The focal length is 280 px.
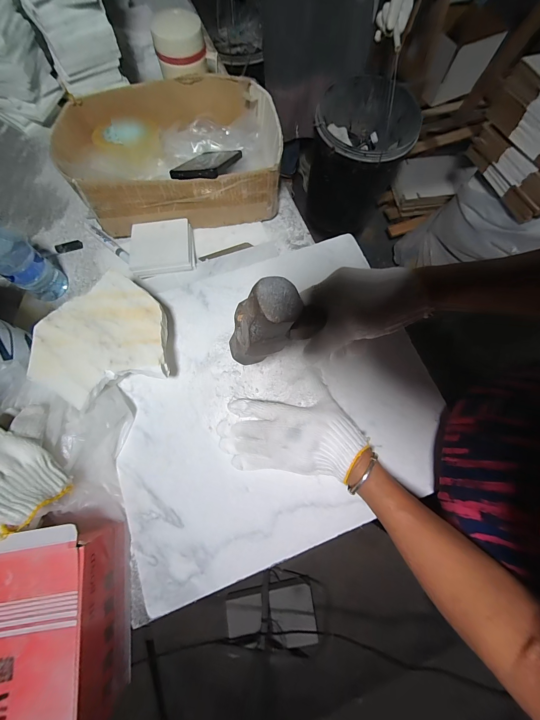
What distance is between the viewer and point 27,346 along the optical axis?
402 mm

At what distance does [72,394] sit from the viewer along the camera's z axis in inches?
13.50

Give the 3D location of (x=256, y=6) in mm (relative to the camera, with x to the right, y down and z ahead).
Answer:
(-50, -1355, 1068)

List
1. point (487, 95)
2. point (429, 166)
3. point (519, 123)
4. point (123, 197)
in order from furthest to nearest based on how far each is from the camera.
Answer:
point (487, 95) > point (429, 166) > point (519, 123) > point (123, 197)

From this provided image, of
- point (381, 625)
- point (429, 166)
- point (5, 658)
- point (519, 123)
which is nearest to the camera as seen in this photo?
point (5, 658)

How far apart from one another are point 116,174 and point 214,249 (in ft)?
0.601

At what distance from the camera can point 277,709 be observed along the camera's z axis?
0.915 metres

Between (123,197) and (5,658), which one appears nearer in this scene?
(5,658)

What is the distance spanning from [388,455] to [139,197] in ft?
1.800

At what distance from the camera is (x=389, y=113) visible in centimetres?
90.9

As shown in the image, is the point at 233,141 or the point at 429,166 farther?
the point at 429,166

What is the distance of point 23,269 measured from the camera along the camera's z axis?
1.388 ft

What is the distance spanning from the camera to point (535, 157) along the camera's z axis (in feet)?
2.493

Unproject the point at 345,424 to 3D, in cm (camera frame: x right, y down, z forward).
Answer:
(9.5, 8.2, 35.1)

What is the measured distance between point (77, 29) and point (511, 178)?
109.4cm

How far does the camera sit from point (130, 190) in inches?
17.26

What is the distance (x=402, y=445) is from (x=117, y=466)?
15.27 inches

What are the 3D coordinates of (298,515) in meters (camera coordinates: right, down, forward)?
(0.037, 0.202, 0.361)

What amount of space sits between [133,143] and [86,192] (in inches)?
6.08

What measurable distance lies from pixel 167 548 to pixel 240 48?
5.198 ft

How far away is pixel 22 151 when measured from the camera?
1.925ft

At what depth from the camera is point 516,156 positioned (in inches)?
31.28

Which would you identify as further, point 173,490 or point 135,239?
point 135,239
